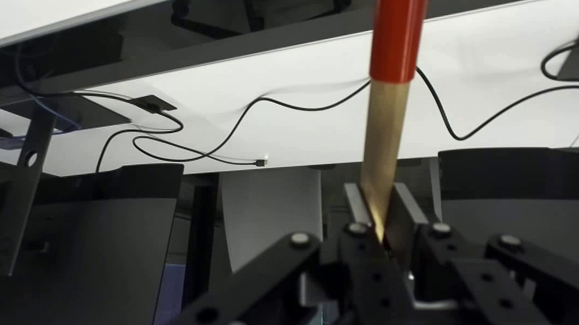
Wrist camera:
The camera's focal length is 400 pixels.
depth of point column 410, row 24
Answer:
125 millimetres.
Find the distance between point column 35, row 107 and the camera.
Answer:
938 millimetres.
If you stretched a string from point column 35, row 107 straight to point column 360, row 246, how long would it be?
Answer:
1030 millimetres.
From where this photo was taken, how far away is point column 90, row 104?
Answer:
906 millimetres.
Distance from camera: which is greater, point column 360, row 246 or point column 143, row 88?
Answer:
Point column 143, row 88.
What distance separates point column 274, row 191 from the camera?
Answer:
1553 millimetres.
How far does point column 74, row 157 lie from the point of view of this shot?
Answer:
1352 millimetres.
